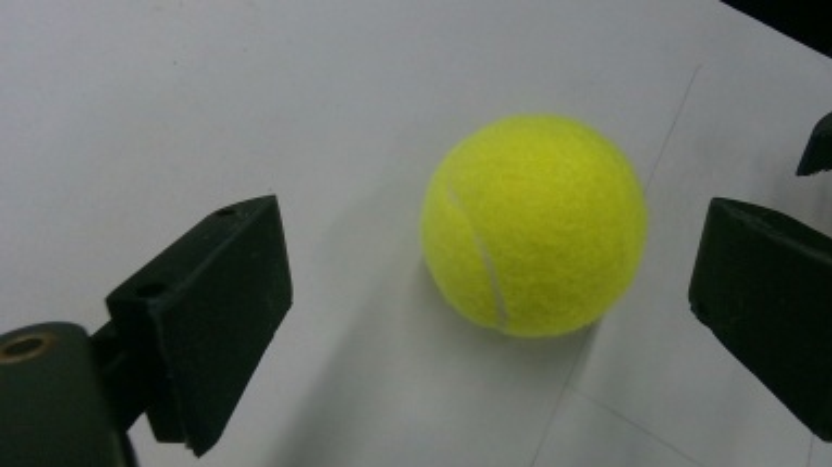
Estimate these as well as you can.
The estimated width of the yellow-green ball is 6.2cm.
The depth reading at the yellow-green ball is 11.4cm.
